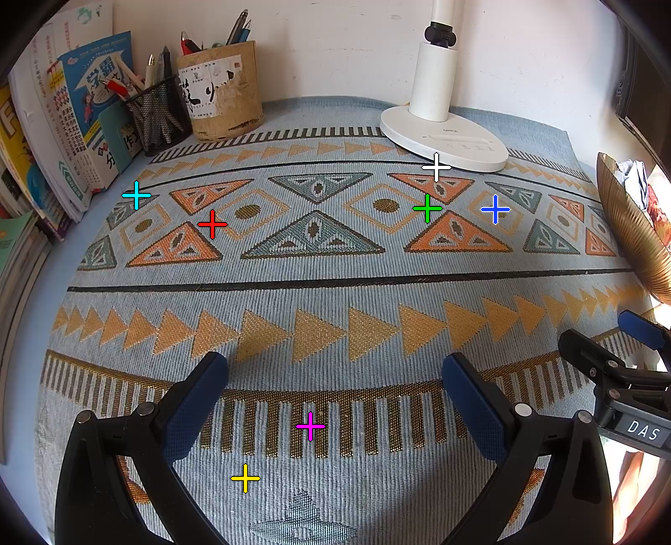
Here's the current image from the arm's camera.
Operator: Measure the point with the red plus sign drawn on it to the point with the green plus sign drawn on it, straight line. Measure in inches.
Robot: 6.2in
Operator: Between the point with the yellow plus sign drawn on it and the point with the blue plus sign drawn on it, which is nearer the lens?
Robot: The point with the yellow plus sign drawn on it
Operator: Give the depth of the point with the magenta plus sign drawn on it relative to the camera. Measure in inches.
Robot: 3.9in
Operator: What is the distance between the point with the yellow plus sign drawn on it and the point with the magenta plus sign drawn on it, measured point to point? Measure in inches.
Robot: 1.5in
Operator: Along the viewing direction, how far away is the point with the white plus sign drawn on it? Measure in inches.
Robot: 8.4in
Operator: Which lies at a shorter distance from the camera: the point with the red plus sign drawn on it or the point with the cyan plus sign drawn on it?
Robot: The point with the red plus sign drawn on it
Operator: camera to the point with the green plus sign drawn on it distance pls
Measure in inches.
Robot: 7.0in
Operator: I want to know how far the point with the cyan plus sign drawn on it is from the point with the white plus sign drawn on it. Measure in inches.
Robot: 12.1in
